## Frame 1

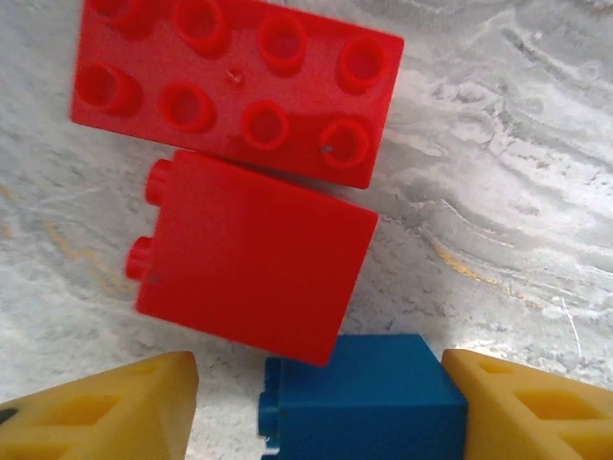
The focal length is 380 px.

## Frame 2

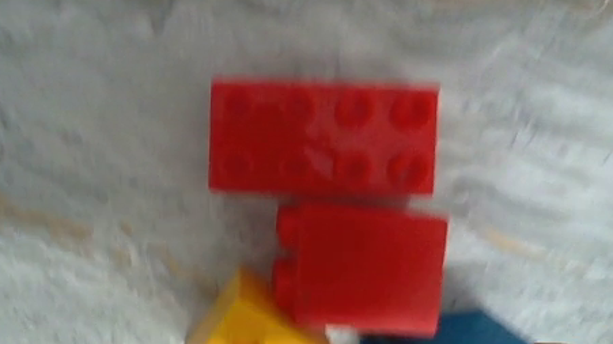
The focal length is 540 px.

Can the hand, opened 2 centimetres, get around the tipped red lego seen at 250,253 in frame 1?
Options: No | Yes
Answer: No
